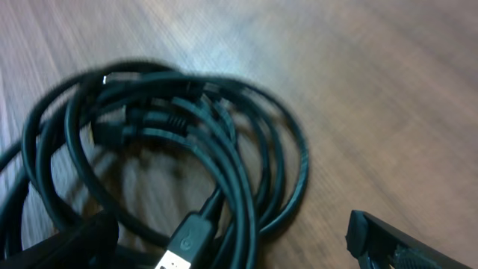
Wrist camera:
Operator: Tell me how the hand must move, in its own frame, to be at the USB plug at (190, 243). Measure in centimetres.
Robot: left by 1.8 centimeters; down by 0.8 centimeters; back by 0.3 centimeters
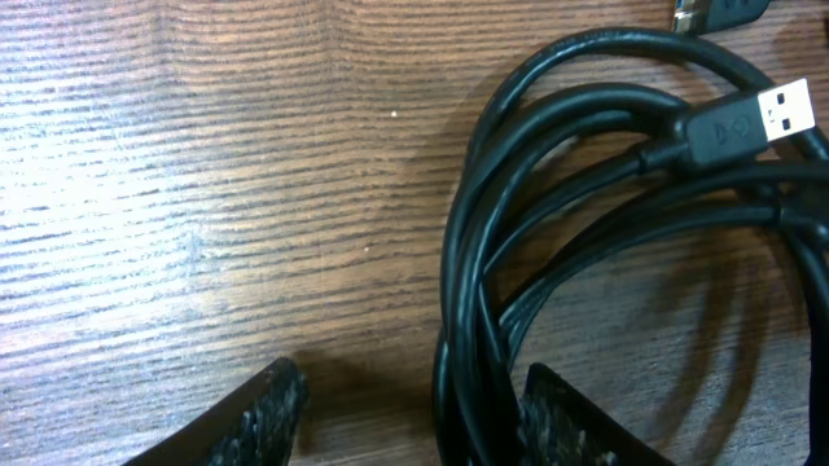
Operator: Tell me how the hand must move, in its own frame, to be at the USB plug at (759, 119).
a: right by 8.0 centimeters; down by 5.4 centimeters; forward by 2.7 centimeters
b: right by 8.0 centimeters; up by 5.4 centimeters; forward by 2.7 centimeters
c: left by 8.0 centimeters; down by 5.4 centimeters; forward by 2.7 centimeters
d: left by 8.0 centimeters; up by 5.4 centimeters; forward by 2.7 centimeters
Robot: b
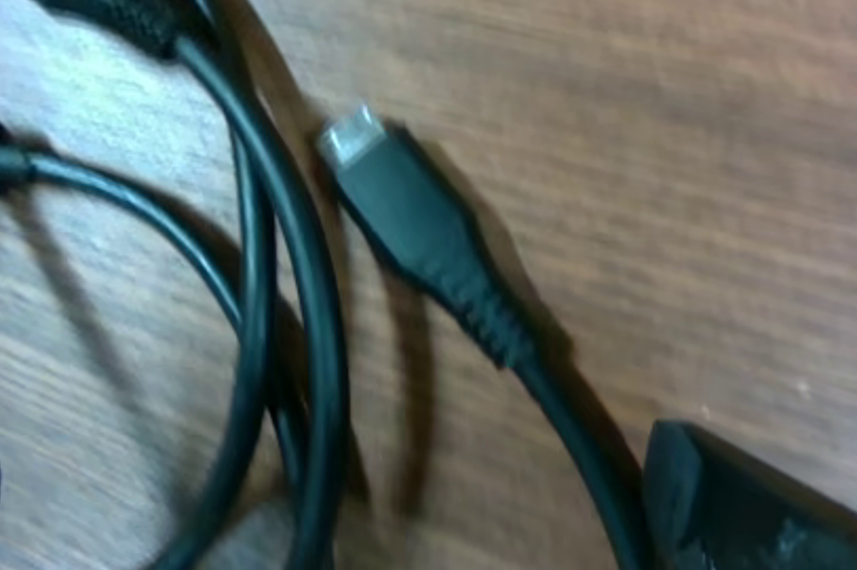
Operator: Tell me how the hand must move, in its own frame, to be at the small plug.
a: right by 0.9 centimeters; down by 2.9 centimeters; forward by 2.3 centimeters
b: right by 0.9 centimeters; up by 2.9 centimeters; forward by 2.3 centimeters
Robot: b
